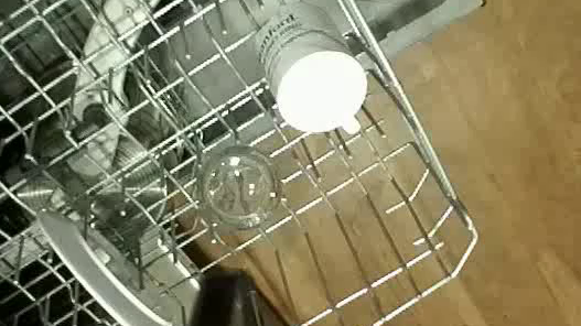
Estimate how far the spot at pixel (552, 281) lies from the spot at pixel (506, 323) in the physical scene. (in meters) Answer in JSON.
Answer: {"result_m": 0.112}
Estimate how far the spot at pixel (235, 20) lies from the spot at pixel (116, 19) in the physical scene. (in meters) Answer in JSON.
Answer: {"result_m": 0.113}
Estimate how far the spot at pixel (499, 323) lies from the spot at pixel (33, 293) in the physical scene. (in meters) Answer in JSON.
Answer: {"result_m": 0.840}
Give me the difference in range between the spot at pixel (552, 281) and the spot at pixel (235, 20), the first being farther. (in meters) Answer in JSON.
Answer: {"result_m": 0.577}
What's the difference between how far the spot at pixel (33, 293) is and how far the spot at pixel (219, 12) is from the camera, in meters? Answer in JSON.
Answer: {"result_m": 0.130}
The spot at pixel (499, 323) — depth, in meters? Answer in JSON.
Answer: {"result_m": 1.407}
When you look at this photo, can you tell me which of the two, the spot at pixel (506, 323) or the spot at pixel (116, 19), is positioned farther away from the camera that took it? Answer in JSON.
Answer: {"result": "spot at pixel (506, 323)"}
